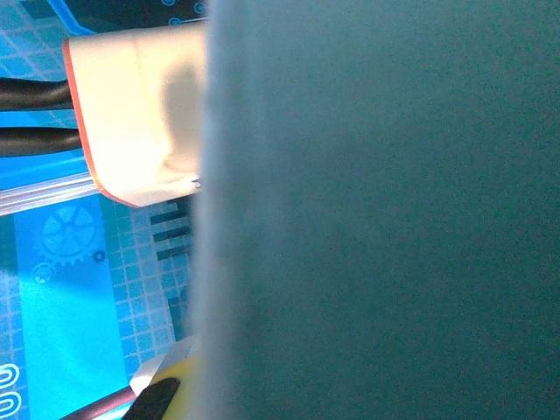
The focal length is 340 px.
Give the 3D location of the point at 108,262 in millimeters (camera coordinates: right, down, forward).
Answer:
(-384, 108, 759)

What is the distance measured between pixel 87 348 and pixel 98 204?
31.6cm

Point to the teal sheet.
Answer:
(376,210)

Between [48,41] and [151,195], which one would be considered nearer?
[151,195]

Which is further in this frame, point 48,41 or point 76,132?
point 48,41

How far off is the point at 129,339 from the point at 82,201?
13.14 inches

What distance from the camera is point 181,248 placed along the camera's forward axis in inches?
30.58

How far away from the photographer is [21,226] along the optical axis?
76.9 centimetres

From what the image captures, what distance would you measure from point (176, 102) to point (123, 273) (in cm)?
60.4

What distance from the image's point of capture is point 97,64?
0.834ft

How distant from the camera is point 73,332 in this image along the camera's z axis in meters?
0.714

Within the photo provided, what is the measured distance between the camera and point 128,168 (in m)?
0.254

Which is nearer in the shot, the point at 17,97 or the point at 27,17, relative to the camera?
the point at 17,97

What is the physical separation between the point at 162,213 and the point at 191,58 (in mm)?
583

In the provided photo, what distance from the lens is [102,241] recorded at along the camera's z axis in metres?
0.771

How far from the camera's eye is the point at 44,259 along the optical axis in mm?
752

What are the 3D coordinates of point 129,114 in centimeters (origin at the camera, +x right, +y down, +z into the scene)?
(-11.3, -7.3, 25.2)

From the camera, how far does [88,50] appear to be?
256 millimetres
